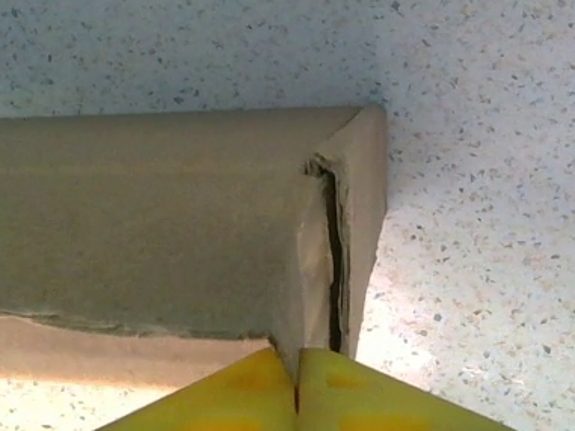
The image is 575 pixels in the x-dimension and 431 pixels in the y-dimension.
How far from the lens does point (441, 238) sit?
27.1 cm

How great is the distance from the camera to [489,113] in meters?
0.254

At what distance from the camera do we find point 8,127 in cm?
26.3

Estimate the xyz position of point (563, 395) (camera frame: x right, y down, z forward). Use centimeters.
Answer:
(12.7, 8.2, 27.7)

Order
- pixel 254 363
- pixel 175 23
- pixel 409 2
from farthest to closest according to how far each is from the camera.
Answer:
pixel 175 23
pixel 409 2
pixel 254 363

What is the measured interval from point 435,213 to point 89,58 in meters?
0.183

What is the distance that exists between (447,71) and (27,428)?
0.301 m

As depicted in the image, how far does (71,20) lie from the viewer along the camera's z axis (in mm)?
284

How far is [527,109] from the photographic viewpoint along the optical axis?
25.0cm

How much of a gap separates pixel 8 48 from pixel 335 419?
289 millimetres

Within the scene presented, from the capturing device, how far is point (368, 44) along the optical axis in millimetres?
257

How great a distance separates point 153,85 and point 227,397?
23.0 cm

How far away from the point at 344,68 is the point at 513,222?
0.102 metres

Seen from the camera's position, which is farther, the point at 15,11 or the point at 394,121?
the point at 15,11

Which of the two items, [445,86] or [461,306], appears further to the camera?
[461,306]

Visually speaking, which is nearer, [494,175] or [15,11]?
[494,175]

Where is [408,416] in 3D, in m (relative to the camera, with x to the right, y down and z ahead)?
(0.015, 0.024, 0.073)

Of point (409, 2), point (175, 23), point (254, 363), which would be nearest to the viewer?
point (254, 363)

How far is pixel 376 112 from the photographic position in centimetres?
24.9

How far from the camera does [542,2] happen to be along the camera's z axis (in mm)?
238

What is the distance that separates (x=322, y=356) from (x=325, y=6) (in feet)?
0.669

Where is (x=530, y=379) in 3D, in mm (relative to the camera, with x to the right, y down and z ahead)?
(112, 75, 278)

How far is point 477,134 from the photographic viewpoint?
25.7cm
